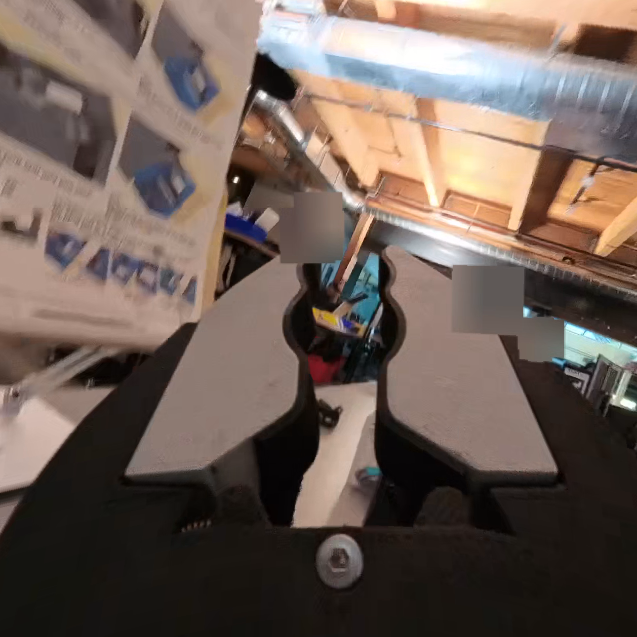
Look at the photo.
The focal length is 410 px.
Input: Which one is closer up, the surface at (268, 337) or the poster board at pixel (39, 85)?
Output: surface at (268, 337)
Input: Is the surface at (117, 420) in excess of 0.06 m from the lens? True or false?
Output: True
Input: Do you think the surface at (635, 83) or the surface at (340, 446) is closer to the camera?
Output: surface at (340, 446)
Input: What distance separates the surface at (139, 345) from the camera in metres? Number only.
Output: 0.383
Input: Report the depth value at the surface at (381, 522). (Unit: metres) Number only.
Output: 0.506
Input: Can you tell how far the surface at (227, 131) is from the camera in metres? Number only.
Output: 0.480
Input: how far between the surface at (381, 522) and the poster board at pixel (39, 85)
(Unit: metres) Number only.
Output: 0.534
